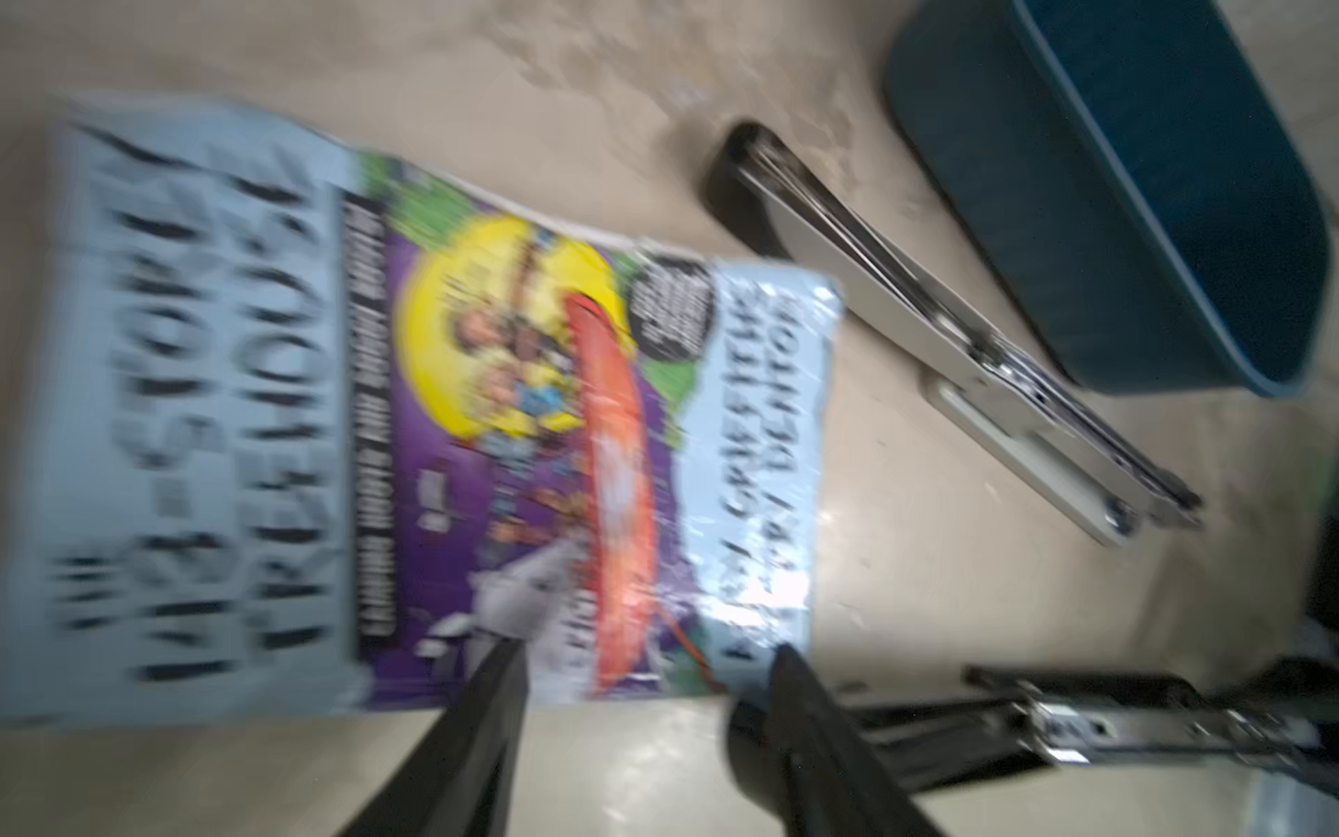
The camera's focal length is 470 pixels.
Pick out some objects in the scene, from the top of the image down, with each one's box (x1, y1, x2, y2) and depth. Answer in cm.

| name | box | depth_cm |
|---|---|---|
| dark blue plastic bin | [885, 0, 1329, 396] | 21.2 |
| light blue book | [0, 93, 841, 725] | 11.5 |

